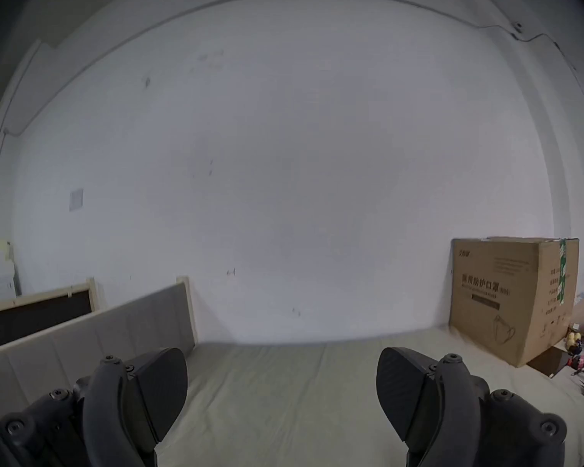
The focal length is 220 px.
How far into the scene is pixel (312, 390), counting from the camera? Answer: 64.7 centimeters
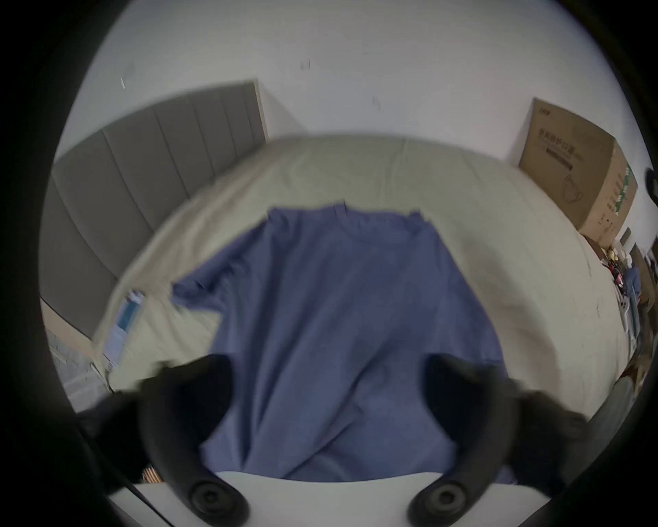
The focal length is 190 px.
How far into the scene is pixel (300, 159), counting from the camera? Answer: 54.8 centimeters
